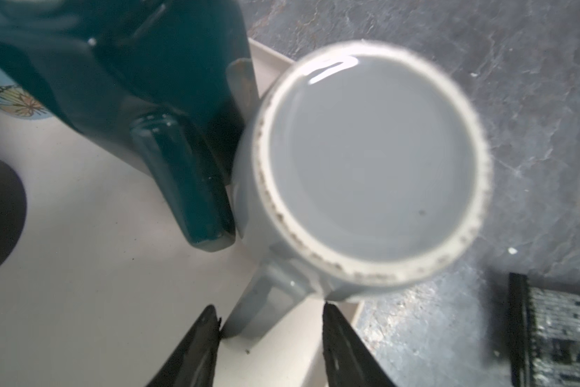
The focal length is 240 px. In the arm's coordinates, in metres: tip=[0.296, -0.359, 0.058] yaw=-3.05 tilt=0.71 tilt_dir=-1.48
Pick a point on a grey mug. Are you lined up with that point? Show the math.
Grey mug: at (371, 163)
Spot straight below the gripper: (270, 316)
Gap right in the picture ≈ 0.023 m
Gap up in the picture ≈ 0.043 m
Picture right, in the arm's axes = (cos(yaw), sin(yaw)) = (cos(-3.05), sin(-3.05)) = (-0.996, -0.091)
Picture up, in the arm's axes = (-sin(yaw), cos(yaw)) = (0.091, -0.996)
Move = gap right × picture right + gap up × picture up = 0.023 × (-0.996, -0.091) + 0.043 × (0.091, -0.996) = (-0.019, -0.045) m
Target = tip + move = (0.296, -0.359) + (-0.019, -0.045) = (0.277, -0.404) m
Length of the move = √((-0.019)² + (-0.045)²) = 0.049 m
Lined up (within 0.02 m)? 0.049 ≥ 0.02, so no
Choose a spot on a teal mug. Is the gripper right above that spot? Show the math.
Teal mug: at (102, 56)
Spot straight below the gripper: (270, 316)
Gap right in the picture ≈ -0.037 m
Gap up in the picture ≈ 0.064 m
Picture right, in the arm's axes = (cos(yaw), sin(yaw)) = (cos(-3.05), sin(-3.05)) = (-0.996, -0.091)
Picture up, in the arm's axes = (-sin(yaw), cos(yaw)) = (0.091, -0.996)
Move = gap right × picture right + gap up × picture up = -0.037 × (-0.996, -0.091) + 0.064 × (0.091, -0.996) = (0.043, -0.060) m
Target = tip + move = (0.296, -0.359) + (0.043, -0.060) = (0.339, -0.419) m
Length of the move = √(0.043² + (-0.060)²) = 0.074 m
Lined up (within 0.02 m)? 0.074 ≥ 0.02, so no
